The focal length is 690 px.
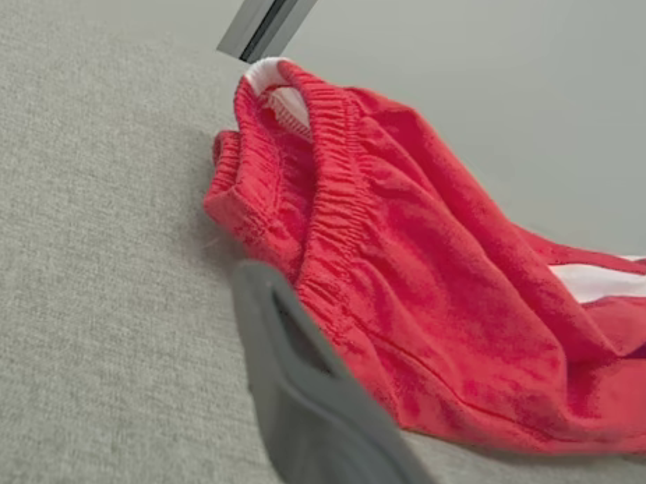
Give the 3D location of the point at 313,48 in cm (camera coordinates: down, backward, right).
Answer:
(-21.4, -77.9, -1.0)

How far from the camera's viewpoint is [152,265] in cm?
22.2

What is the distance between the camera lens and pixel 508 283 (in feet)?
0.83

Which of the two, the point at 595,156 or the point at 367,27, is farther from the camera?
the point at 595,156

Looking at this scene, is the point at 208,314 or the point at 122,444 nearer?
the point at 122,444

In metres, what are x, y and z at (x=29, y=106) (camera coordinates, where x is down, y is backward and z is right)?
(-0.053, -0.250, -0.111)

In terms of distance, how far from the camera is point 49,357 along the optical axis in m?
0.17

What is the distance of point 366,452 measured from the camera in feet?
0.24

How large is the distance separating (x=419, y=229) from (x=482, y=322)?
37 millimetres

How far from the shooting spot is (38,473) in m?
0.15

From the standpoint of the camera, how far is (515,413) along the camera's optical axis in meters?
0.25

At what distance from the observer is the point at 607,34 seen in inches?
33.84

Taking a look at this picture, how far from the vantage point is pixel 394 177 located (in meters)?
0.25

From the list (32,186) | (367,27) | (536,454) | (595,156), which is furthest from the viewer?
(595,156)

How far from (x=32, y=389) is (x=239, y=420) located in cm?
6.1

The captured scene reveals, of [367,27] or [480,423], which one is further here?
[367,27]

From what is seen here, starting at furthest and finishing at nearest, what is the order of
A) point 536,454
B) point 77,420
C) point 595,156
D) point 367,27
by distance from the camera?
1. point 595,156
2. point 367,27
3. point 536,454
4. point 77,420

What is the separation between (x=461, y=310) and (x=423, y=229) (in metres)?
0.03

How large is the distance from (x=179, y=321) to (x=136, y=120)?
0.373ft

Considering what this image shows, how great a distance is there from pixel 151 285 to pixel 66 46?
15.5cm

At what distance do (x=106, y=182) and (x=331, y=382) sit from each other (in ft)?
0.59

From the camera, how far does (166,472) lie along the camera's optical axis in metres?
0.17

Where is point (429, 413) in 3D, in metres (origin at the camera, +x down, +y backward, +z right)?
(0.055, -0.240, 0.033)
